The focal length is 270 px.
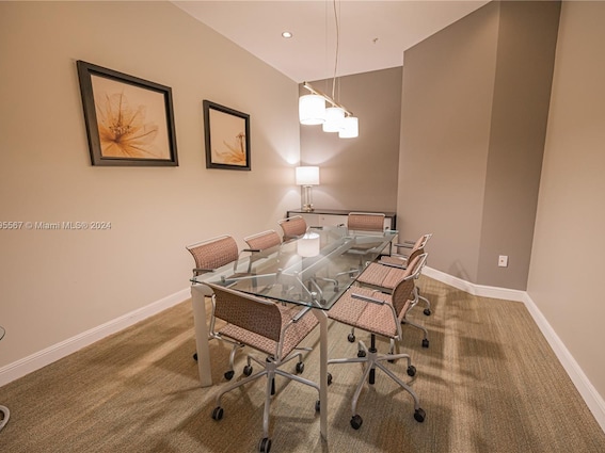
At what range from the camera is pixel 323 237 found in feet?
9.46

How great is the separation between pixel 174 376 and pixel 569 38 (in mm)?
3883

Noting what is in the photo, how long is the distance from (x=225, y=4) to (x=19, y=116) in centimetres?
187

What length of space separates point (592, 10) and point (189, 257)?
383cm

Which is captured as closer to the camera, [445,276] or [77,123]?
[77,123]

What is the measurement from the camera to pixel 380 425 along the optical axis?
1442 millimetres

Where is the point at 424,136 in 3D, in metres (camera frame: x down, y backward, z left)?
(-1.11, -3.29, -1.51)

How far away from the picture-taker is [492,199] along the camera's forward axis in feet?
8.79

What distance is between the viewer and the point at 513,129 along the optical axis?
99.1 inches

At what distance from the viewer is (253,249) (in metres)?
2.33

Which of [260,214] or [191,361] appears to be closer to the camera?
[191,361]

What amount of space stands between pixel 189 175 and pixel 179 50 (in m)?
1.17

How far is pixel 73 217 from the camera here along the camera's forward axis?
2056 mm

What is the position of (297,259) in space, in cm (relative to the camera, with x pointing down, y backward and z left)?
(27, -220, 4)

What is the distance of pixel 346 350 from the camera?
6.81 ft

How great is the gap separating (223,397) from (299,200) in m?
3.50

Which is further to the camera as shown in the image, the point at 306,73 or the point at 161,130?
the point at 306,73

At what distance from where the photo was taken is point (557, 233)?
2.07m

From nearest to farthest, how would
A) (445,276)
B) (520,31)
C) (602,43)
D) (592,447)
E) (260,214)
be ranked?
1. (592,447)
2. (602,43)
3. (520,31)
4. (445,276)
5. (260,214)

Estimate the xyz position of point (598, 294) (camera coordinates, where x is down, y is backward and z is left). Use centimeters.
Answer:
(40, -151, -173)

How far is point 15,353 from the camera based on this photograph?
73.5 inches

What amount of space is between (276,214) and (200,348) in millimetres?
2768

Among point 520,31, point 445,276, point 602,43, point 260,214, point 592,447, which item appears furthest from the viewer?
point 260,214
